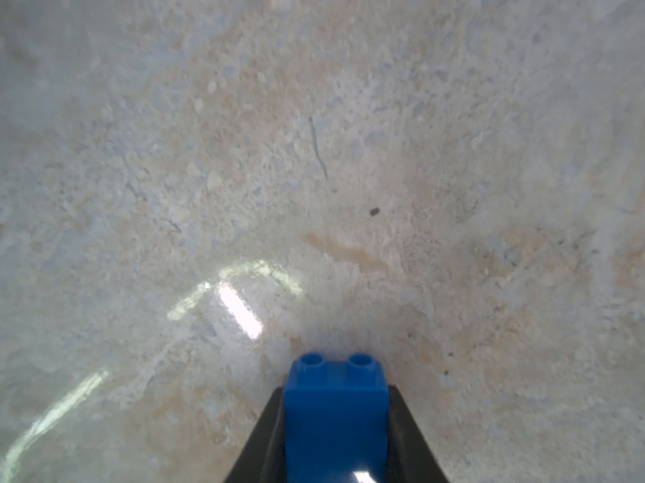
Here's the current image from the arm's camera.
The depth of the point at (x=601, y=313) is 3.5 inches.
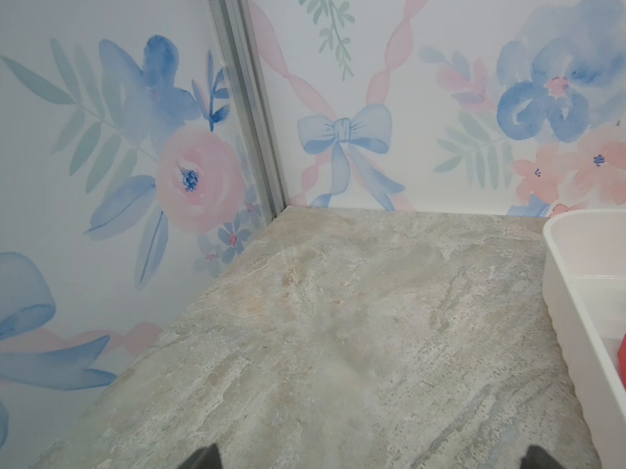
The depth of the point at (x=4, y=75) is 11.6 inches.
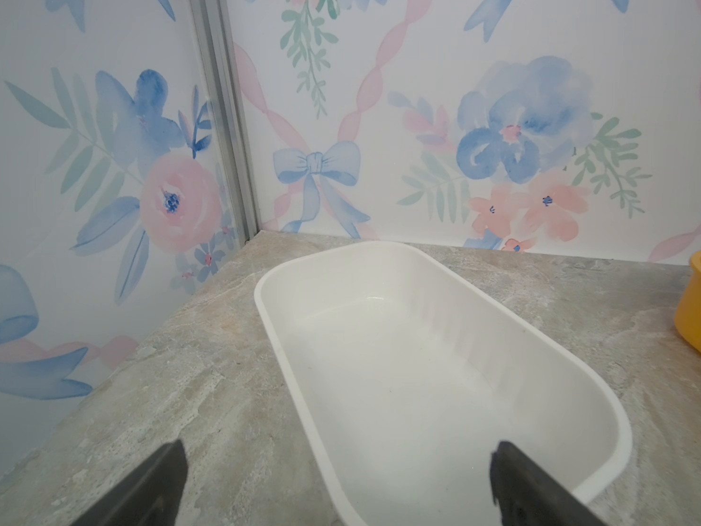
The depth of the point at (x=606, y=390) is 6.6 inches.
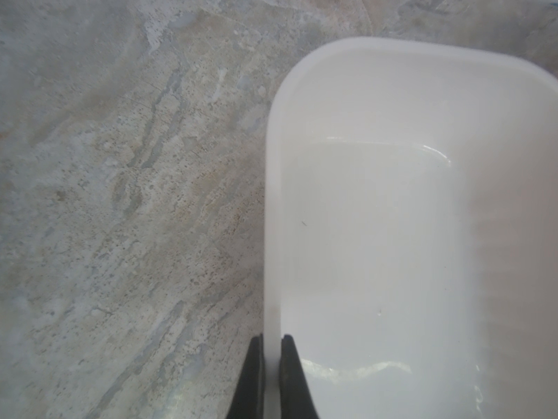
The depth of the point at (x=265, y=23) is 7.0 inches.
